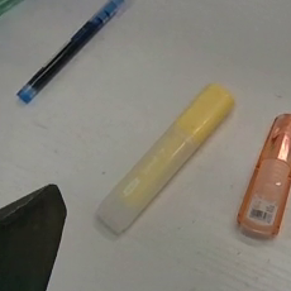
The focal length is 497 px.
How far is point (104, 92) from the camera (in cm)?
36.1
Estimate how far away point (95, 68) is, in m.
0.371
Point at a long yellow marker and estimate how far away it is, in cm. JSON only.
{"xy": [165, 158], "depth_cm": 32.2}
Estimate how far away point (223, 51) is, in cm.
37.0
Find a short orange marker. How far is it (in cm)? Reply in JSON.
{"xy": [271, 175], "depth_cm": 31.4}
